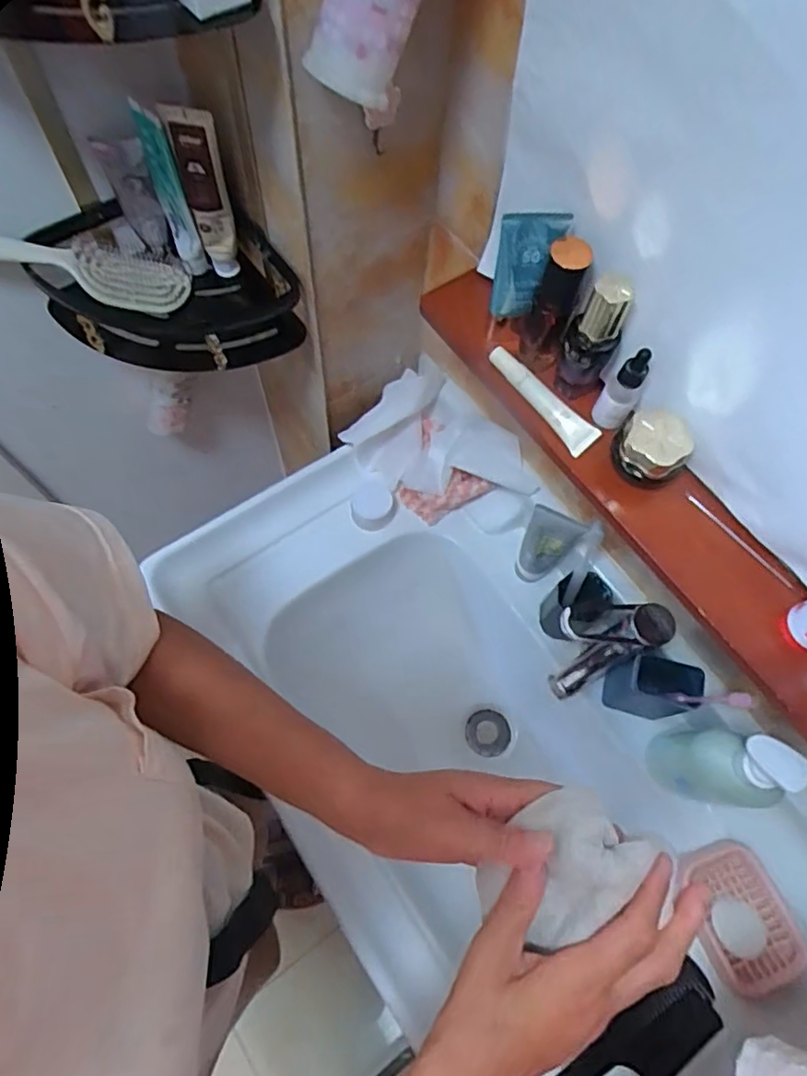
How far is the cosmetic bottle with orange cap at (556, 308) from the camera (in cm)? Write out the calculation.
Edges: (578, 237), (529, 364)
Physical size ≈ 11.3 cm
Size in pixels = √((578 − 529)² + (364 − 237)²) = 136 px
Focal length ≈ 610 px
Distance from the camera = focal length × physical size / size in pixels = 610 × 11.3 / 136 = 50.7 cm
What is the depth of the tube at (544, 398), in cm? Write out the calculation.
Edges: (492, 350), (590, 448)
Physical size ≈ 12.1 cm
Size in pixels = √((590 − 492)² + (448 − 350)²) = 139 px
Distance from the camera = focal length × physical size / size in pixels = 610 × 12.1 / 139 = 53.1 cm
